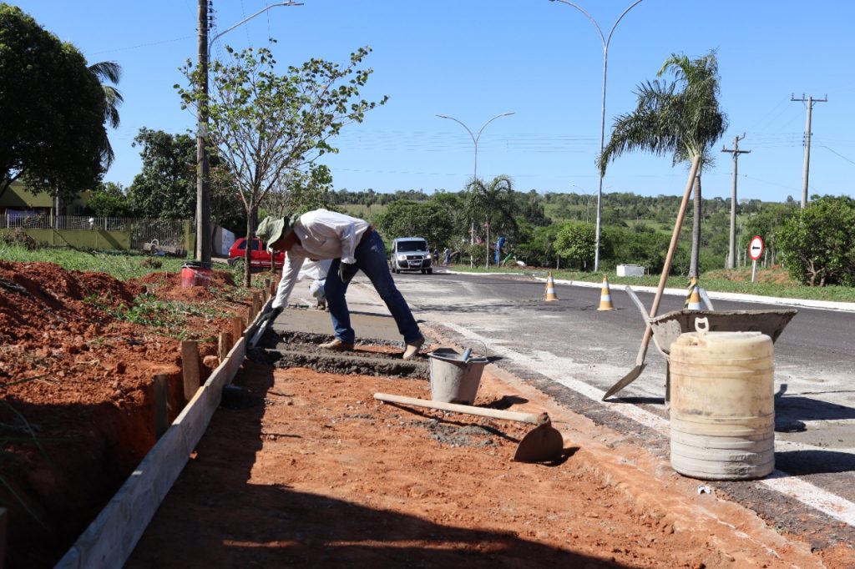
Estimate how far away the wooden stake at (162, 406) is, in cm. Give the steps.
Edge pixels: (159, 374), (162, 435)
Real size ≈ 31.4 cm
Apparent size = √((162 − 159)² + (435 − 374)²) = 61 px
Focal length ≈ 810 px
Depth = focal length × real size ÷ apparent size = 810 × 31.4 ÷ 61 = 417.0 cm
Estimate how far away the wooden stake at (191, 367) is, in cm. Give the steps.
Edge pixels: (186, 340), (191, 400)
Real size ≈ 37.6 cm
Apparent size = √((191 − 186)² + (400 − 340)²) = 60 px
Depth = focal length × real size ÷ apparent size = 810 × 37.6 ÷ 60 = 507.6 cm
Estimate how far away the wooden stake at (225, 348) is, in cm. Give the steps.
Edge pixels: (223, 332), (222, 361)
Real size ≈ 23.2 cm
Apparent size = √((223 − 222)² + (361 − 332)²) = 29 px
Depth = focal length × real size ÷ apparent size = 810 × 23.2 ÷ 29 = 648.0 cm
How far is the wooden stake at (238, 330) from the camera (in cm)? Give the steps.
Edge pixels: (235, 316), (236, 341)
Real size ≈ 23.9 cm
Apparent size = √((236 − 235)² + (341 − 316)²) = 25 px
Depth = focal length × real size ÷ apparent size = 810 × 23.9 ÷ 25 = 774.4 cm
